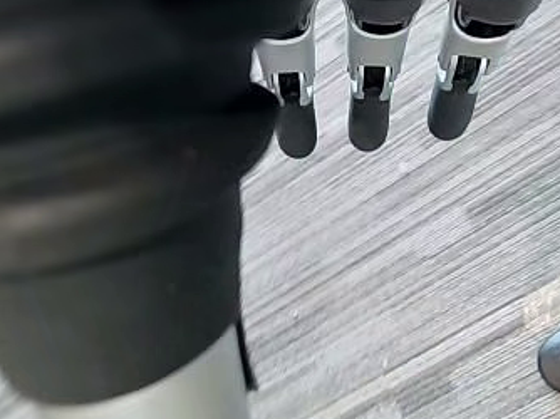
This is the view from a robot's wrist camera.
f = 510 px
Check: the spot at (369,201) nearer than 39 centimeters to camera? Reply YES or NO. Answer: NO.
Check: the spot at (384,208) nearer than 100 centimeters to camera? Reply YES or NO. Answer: YES.
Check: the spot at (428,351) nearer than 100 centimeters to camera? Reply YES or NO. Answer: YES.
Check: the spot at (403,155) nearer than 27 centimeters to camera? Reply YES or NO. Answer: NO.
